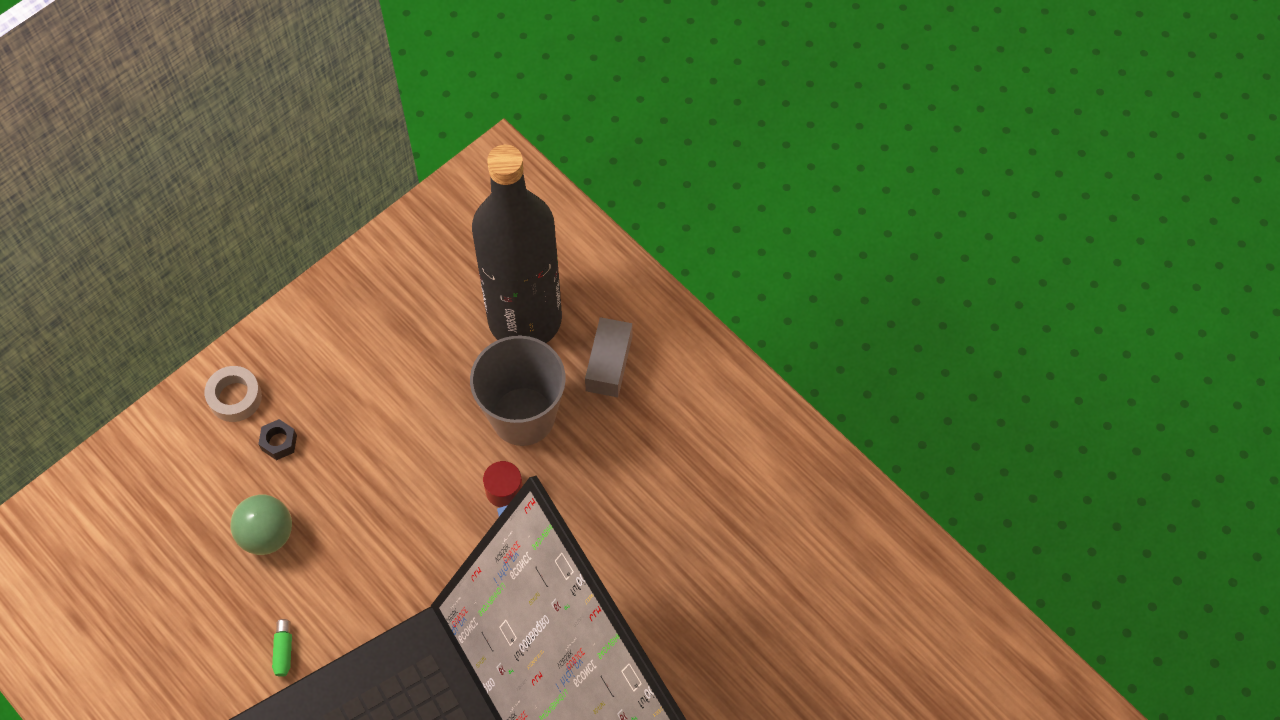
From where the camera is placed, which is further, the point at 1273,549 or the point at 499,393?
the point at 1273,549

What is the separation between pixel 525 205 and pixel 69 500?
54.2 centimetres

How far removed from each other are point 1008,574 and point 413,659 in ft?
3.431

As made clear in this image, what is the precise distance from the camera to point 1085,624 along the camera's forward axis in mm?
2291

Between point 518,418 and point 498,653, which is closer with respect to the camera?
point 498,653

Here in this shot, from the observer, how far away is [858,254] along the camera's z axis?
2529 mm

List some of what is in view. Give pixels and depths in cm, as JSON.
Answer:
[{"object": "block", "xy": [608, 357], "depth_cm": 166.6}, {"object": "bottle", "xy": [516, 253], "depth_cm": 152.8}]

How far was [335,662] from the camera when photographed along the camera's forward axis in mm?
1555

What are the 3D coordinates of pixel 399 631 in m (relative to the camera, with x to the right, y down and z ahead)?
(-0.223, 0.252, 1.567)

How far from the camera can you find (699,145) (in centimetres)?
260.9

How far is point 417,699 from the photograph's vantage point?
1.540m

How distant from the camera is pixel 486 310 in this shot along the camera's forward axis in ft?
5.490

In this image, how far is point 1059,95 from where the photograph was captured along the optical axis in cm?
265.1

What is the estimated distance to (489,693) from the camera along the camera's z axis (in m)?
1.533

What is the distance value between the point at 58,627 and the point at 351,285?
43.8 cm

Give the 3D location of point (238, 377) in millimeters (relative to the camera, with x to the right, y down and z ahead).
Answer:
(-397, 17, 1672)

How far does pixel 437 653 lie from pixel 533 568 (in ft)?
0.542

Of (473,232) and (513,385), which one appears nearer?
(473,232)
